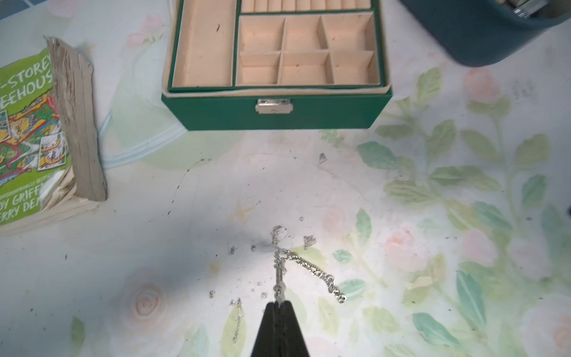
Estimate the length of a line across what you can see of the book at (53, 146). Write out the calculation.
Real size ≈ 20.6 cm
Edges: (53, 38), (53, 221)
Apparent size = 221 - 38 = 183 px
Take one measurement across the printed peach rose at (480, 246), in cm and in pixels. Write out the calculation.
Real size ≈ 3.1 cm
Edges: (475, 262), (485, 234)
Apparent size = sqrt((485 - 475)^2 + (262 - 234)^2) = 30 px
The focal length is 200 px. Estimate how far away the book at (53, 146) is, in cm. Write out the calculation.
Depth = focal length * real size / apparent size = 200 * 20.6 / 183 = 22.5 cm
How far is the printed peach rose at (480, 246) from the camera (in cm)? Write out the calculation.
Depth = focal length * real size / apparent size = 200 * 3.1 / 30 = 20.7 cm
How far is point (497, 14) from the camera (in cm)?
18.5
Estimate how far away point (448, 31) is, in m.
0.233
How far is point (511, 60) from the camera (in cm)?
25.6
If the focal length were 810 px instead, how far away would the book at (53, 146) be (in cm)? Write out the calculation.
Depth = focal length * real size / apparent size = 810 * 20.6 / 183 = 91.2 cm
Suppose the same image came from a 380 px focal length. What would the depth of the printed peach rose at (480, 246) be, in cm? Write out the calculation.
Depth = focal length * real size / apparent size = 380 * 3.1 / 30 = 39.3 cm
